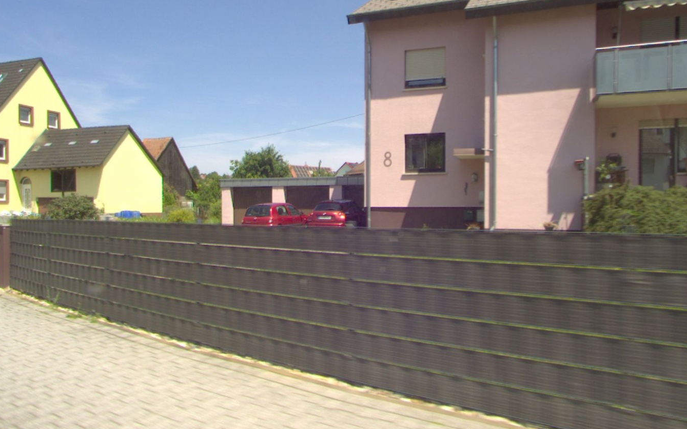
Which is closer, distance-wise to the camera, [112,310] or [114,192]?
[112,310]

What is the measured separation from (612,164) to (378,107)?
308 inches

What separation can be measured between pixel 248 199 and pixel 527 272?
78.4 feet

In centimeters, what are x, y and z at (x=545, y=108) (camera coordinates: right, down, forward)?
(587, -296, 1455)

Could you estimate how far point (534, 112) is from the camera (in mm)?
14687

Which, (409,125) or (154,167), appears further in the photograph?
(154,167)

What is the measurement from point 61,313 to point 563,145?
13.0m

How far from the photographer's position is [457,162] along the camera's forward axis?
17.0 meters

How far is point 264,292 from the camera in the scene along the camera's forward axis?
4645 mm

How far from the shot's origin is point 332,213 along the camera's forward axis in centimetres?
1930

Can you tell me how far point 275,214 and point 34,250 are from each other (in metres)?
11.7

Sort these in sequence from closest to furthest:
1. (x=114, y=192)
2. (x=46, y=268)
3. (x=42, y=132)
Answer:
(x=46, y=268) < (x=114, y=192) < (x=42, y=132)

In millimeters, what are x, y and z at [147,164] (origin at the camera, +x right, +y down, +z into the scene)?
(-14929, -3681, 38627)

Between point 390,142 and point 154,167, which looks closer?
point 390,142

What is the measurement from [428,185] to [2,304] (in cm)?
1280

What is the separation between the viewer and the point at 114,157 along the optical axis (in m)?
35.6

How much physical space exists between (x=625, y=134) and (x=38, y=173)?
124 ft

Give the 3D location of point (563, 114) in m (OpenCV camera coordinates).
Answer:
(6.32, -2.77, 14.37)

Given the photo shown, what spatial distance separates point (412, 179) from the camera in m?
17.6

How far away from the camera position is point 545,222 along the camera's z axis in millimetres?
14591

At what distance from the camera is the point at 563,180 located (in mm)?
14409

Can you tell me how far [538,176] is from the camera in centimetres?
1463

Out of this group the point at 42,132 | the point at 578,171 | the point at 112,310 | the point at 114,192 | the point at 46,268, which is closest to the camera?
the point at 112,310
